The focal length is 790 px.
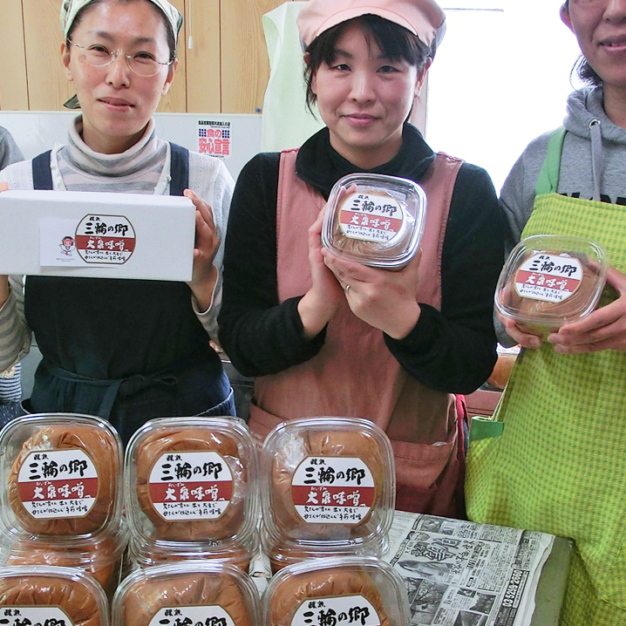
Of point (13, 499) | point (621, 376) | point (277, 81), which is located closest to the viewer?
point (13, 499)

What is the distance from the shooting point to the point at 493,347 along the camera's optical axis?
143cm

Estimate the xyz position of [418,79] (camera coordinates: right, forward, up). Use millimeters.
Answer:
(184, 1444, 407)

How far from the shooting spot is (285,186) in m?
1.51

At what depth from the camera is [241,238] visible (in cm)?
150

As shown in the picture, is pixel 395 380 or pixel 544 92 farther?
pixel 544 92

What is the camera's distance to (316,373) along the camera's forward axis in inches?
59.2

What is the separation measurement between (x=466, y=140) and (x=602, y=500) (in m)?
2.23

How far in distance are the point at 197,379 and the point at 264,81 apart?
6.69ft

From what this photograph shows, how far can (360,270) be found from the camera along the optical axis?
1.26 metres

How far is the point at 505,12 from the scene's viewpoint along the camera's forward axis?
10.4ft

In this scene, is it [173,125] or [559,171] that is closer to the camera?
[559,171]

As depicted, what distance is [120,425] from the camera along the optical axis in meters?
1.55

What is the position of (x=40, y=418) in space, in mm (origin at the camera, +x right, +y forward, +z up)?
(-389, 1104, -151)

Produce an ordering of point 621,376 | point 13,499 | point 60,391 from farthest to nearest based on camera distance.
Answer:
point 60,391 → point 621,376 → point 13,499

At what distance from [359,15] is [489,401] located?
5.42ft

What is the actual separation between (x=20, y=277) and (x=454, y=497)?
98 centimetres

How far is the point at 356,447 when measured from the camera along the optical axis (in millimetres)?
1010

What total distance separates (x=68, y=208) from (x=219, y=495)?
2.00ft

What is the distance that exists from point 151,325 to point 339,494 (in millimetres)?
727

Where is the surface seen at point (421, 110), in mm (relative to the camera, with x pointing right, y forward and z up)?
(437, 3329, 818)

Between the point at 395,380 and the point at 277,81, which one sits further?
the point at 277,81

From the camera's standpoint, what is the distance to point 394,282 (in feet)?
4.18
